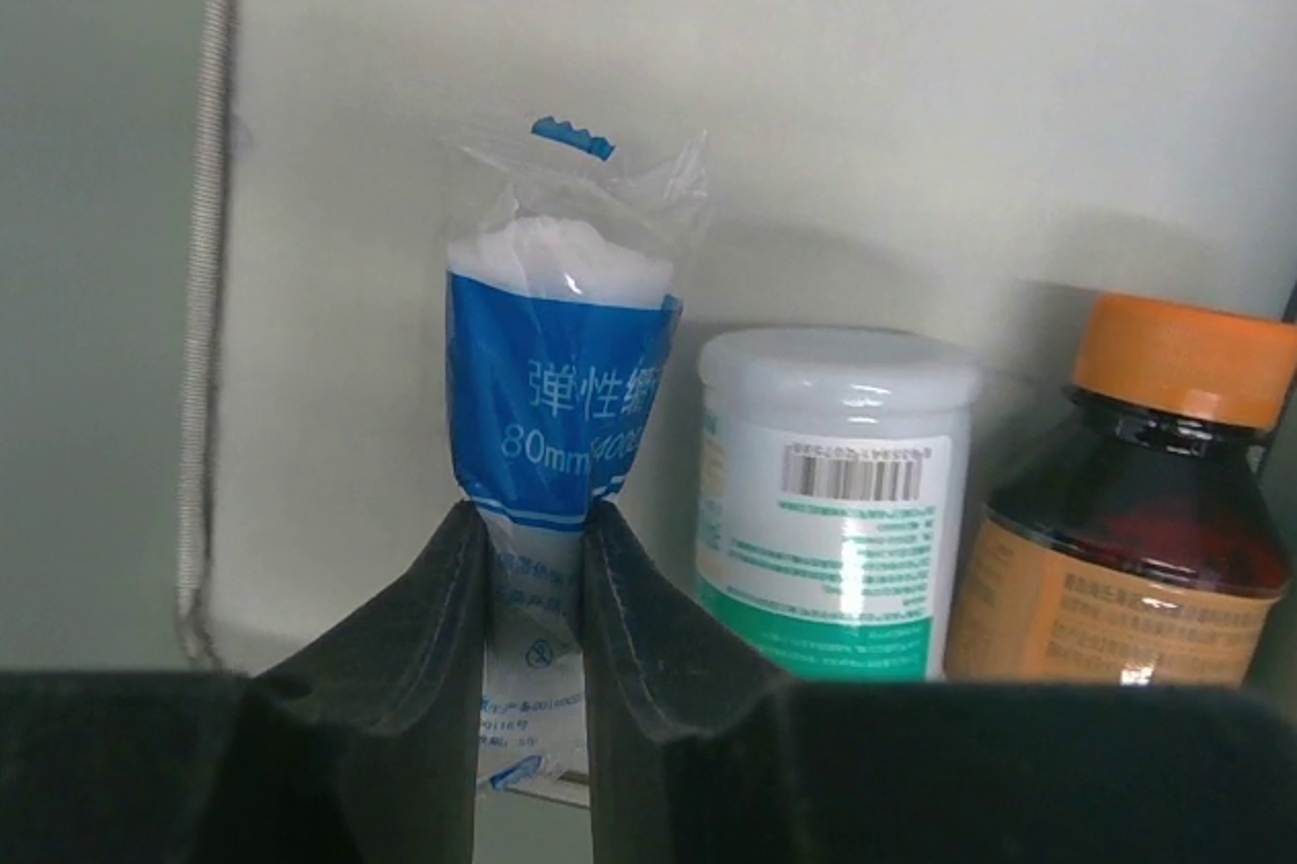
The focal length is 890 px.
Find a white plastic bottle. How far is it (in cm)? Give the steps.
Location: (832, 403)
Edges: (701, 499), (961, 506)
Size in the image = √((961 − 701)² + (506 − 499)²) = 260 px
Real size ≈ 4.1 cm
Distance = focal length × real size / size in the image = 890 × 4.1 / 260 = 14.0 cm
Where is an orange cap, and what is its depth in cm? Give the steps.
Location: (1176, 358)
Edges: (1178, 413), (1197, 308)
Size in the image = √((1197 − 1178)² + (413 − 308)²) = 107 px
Real size ≈ 1.6 cm
Distance = focal length × real size / size in the image = 890 × 1.6 / 107 = 13.3 cm
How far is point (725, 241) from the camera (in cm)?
17.1
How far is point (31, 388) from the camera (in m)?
0.14
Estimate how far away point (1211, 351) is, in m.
0.13
